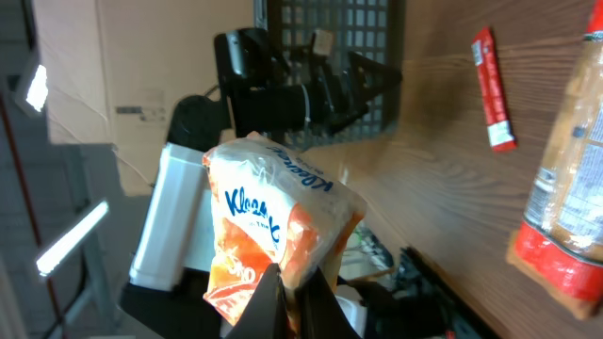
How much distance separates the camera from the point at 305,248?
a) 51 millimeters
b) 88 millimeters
b
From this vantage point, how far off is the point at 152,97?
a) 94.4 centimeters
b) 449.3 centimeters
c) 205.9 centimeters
a
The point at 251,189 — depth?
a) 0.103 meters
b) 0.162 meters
a
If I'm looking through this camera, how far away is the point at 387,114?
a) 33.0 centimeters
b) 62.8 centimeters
b
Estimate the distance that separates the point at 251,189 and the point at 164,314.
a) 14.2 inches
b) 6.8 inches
a
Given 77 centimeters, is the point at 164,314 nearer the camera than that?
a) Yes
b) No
a
